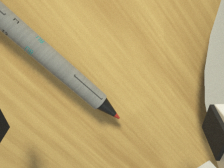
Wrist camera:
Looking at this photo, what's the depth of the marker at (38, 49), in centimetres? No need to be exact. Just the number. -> 11
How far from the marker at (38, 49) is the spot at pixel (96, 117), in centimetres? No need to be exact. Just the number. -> 6
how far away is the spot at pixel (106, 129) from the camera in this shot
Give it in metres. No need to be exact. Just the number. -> 0.15
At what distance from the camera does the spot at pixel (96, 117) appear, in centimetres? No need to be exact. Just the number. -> 14
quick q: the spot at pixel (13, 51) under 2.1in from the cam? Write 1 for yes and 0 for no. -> 0
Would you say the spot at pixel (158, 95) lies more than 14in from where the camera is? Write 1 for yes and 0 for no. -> 0
